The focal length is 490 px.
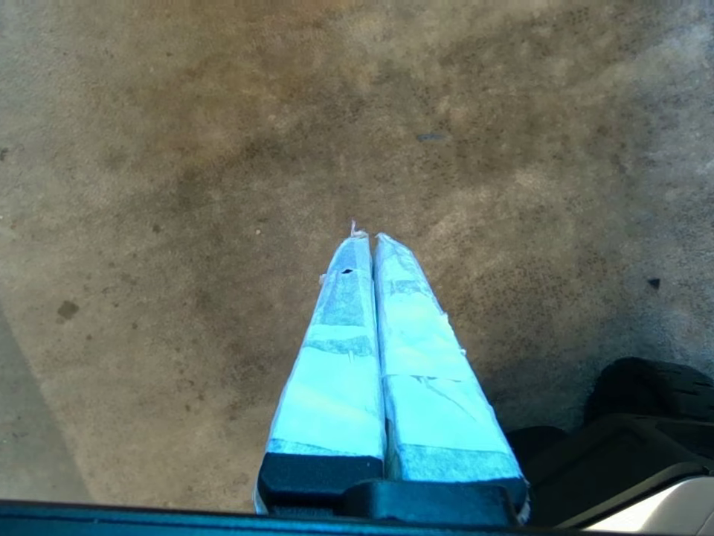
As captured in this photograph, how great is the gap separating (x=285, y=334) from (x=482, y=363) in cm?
22.3

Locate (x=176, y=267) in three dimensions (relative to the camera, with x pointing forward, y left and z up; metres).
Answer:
(0.507, 0.196, 0.000)

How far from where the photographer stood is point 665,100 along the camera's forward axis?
50.7 cm

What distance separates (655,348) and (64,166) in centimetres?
67.3

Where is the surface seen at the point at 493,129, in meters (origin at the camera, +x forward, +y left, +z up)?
(0.502, -0.138, 0.141)

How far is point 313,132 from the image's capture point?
491mm

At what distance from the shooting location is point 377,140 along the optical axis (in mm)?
497

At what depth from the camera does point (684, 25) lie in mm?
495

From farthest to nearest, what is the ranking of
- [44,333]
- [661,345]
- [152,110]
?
[661,345], [44,333], [152,110]

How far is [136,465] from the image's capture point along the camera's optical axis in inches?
21.53

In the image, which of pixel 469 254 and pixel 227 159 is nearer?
pixel 227 159

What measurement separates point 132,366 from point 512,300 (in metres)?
0.430

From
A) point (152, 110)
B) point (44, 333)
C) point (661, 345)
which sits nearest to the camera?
point (152, 110)

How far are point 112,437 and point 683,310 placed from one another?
66.1 cm

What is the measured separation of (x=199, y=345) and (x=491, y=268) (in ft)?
1.088

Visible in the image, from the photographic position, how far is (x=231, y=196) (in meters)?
0.498

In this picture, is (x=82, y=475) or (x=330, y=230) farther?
(x=82, y=475)

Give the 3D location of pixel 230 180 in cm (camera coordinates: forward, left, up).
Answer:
(49.5, 13.3, 9.1)

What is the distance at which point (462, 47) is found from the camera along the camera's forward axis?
0.486 m

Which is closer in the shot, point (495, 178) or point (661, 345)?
point (495, 178)

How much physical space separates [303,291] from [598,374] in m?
0.346

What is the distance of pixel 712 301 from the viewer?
549 millimetres

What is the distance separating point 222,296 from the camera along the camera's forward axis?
51.6cm
